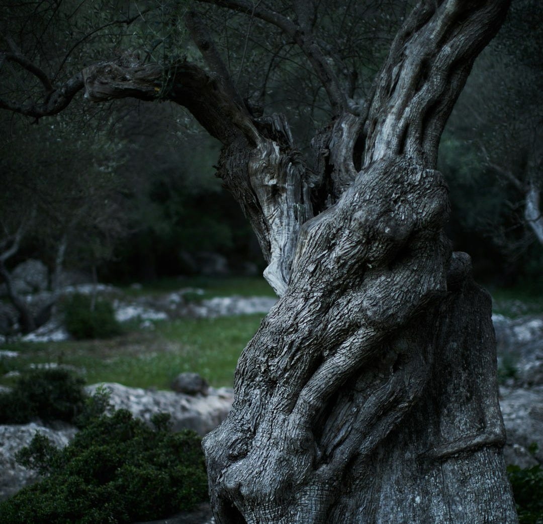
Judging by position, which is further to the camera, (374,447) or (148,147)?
(148,147)

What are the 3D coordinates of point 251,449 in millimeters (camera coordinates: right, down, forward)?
(-146, 1347, 4211)

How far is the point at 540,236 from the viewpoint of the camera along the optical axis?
903cm

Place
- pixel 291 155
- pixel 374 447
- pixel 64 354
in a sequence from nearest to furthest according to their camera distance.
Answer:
1. pixel 374 447
2. pixel 291 155
3. pixel 64 354

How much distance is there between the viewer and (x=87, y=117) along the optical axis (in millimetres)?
6859

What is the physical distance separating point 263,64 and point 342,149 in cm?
243

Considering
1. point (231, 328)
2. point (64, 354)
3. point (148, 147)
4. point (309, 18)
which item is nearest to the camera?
point (309, 18)

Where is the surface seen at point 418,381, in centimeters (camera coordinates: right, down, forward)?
(105, 85, 420)

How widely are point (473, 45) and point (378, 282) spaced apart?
6.43ft

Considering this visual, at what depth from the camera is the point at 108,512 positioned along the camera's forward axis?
5105mm

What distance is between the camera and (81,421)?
6.92 m

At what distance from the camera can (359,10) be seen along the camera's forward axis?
7.23 metres

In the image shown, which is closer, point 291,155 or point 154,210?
point 291,155

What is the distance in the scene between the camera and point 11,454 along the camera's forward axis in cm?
647

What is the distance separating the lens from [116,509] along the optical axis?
5.18 m

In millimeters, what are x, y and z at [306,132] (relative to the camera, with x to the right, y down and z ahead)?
(447, -1630, 7418)

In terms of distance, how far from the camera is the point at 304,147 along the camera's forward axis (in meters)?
7.33

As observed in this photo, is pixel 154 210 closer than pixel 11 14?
No

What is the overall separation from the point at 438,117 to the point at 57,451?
4.81m

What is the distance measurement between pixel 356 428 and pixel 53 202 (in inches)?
276

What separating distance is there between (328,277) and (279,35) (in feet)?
12.8

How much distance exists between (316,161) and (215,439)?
102 inches

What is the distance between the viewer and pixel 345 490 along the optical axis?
4266 mm
